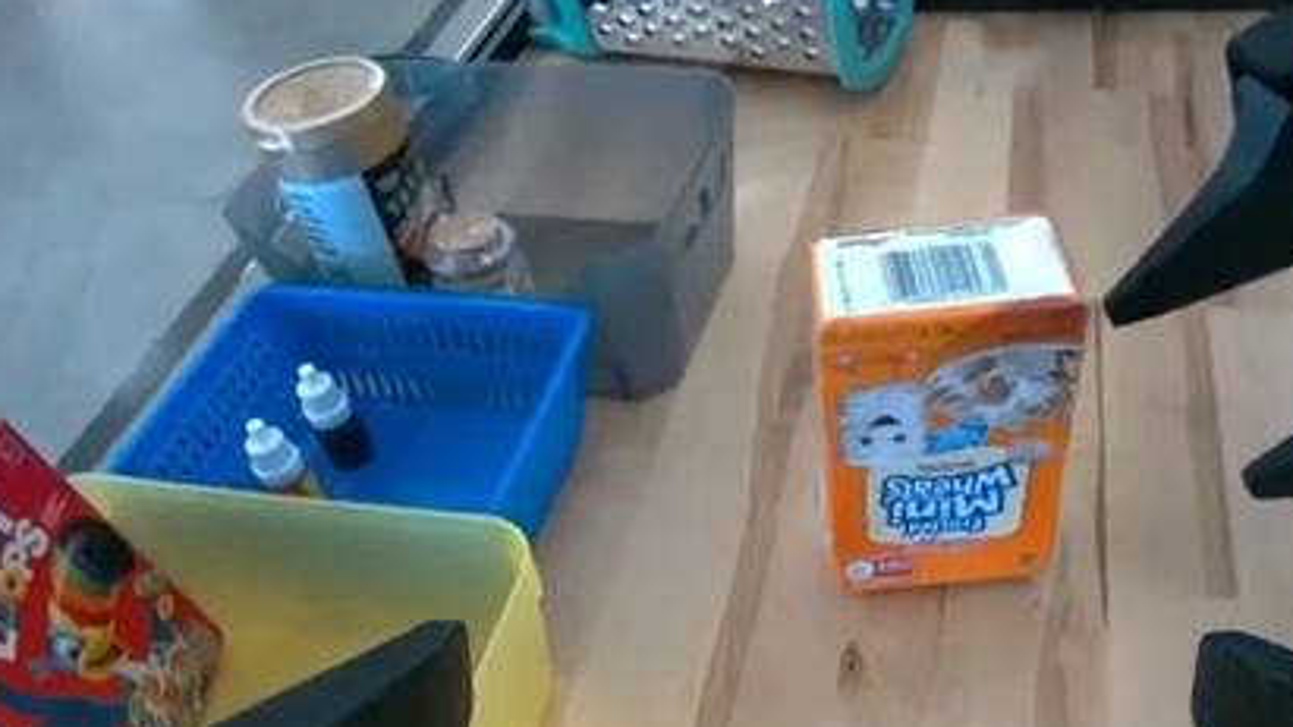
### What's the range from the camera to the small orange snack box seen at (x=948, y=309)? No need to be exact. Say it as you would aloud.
Two hundred sixty-seven millimetres

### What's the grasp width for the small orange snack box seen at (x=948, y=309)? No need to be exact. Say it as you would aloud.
Seventy millimetres

